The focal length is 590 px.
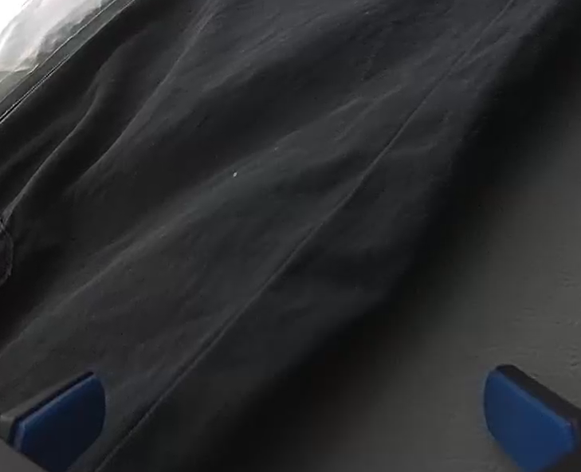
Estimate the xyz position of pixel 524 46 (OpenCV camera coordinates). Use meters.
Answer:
(0.073, -0.059, 0.168)

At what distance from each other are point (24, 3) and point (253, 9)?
19.9 cm

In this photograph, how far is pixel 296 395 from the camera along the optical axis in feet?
0.569

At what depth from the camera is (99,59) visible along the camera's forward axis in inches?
11.77

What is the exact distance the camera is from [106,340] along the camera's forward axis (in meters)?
0.183

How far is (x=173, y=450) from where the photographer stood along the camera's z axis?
0.150 metres

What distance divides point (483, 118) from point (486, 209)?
29mm

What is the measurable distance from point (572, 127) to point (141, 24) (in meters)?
0.237

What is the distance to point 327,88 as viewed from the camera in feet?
0.725

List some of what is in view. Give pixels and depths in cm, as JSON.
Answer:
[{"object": "black trousers", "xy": [327, 91], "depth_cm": 22.0}]

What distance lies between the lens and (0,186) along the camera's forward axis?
10.47 inches

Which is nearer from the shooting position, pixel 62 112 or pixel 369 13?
pixel 369 13

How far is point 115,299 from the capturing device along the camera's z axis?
18.9cm

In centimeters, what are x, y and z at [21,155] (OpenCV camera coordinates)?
(-13.4, -3.9, 27.2)

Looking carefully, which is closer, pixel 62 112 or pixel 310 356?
pixel 310 356

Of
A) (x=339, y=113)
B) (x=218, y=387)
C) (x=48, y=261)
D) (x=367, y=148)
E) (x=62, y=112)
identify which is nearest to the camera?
(x=218, y=387)

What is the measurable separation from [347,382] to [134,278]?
0.253 feet

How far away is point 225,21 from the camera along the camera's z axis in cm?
28.2
